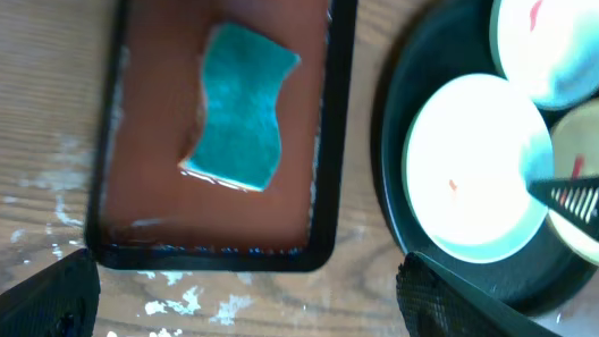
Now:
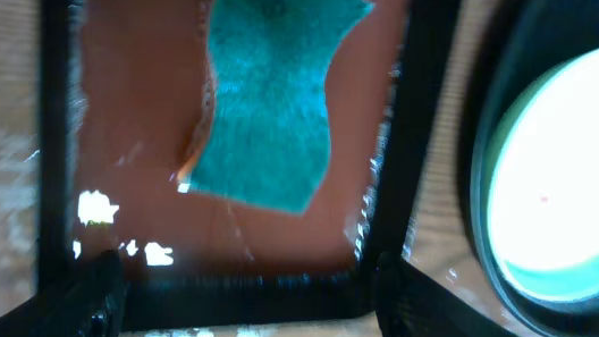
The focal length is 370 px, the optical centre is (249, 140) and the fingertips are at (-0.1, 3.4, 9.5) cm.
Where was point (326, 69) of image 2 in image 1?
[275, 97]
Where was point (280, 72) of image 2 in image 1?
[246, 95]
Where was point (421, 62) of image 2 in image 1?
[335, 97]
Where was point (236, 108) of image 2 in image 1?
[219, 116]
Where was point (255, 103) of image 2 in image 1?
[231, 113]
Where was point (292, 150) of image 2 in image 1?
[255, 144]
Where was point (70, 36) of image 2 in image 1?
[118, 73]
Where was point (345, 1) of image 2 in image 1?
[284, 54]
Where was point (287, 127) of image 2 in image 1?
[251, 129]
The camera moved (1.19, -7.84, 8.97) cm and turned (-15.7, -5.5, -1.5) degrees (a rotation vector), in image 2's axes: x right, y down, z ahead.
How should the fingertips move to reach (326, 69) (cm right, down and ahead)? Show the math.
In image 1: (275, 97)
Lens distortion: small
Corrected for the turn = (275, 97) rotated by (15.7, 5.5, 1.5) degrees = (317, -12)
Disparity in y = -12 − 69 = -81 px
Pixels from centre = -12 − 140 = -152 px
Depth = (focal length × move down − pixels from centre × move ahead) / disparity = (370 × (-7.84) − (-152) × 8.97) / (-81) = (-2900.8 − (-1363.44)) / (-81) = -1537.36 / (-81) = 19.0 cm
Right of the camera = (x − centre x) × depth / focal length = (326 − 249) × 19.0 / 370 = 4.0 cm
Down from the camera = (y − centre y) × depth / focal length = (69 − 140) × 19.0 / 370 = -3.6 cm
Offset = (right, down, depth) − fingertips = (4.0, -3.6, 19.0) − (-0.1, 3.4, 9.5) = (4.1, -7.0, 9.5) cm
Would closing now pinch that exact spot? no
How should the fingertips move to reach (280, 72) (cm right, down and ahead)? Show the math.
In image 1: (246, 95)
Lens distortion: small
Corrected for the turn = (246, 95) rotated by (15.7, 5.5, 1.5) degrees = (286, -14)
Disparity in y = -14 − 72 = -86 px
Pixels from centre = -14 − 140 = -154 px
Depth = (focal length × move down − pixels from centre × move ahead) / disparity = (370 × (-7.84) − (-154) × 8.97) / (-86) = (-2900.8 − (-1381.38)) / (-86) = -1519.42 / (-86) = 17.7 cm
Right of the camera = (x − centre x) × depth / focal length = (280 − 249) × 17.7 / 370 = 1.5 cm
Down from the camera = (y − centre y) × depth / focal length = (72 − 140) × 17.7 / 370 = -3.3 cm
Offset = (right, down, depth) − fingertips = (1.5, -3.3, 17.7) − (-0.1, 3.4, 9.5) = (1.6, -6.7, 8.2) cm
Would closing now pinch that exact spot? no
